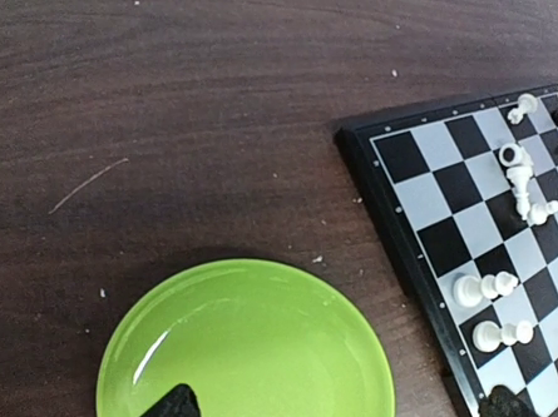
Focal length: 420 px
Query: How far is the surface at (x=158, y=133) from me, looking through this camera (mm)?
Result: ~245 mm
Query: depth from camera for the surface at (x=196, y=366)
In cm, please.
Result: ~20.3 cm
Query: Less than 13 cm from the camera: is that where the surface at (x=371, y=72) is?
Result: Nope
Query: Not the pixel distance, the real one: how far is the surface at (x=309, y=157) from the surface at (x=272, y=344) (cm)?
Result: ~11.6 cm
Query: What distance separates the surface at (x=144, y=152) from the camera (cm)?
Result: ~23.9 cm
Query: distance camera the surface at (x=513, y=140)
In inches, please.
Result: ~11.4 in
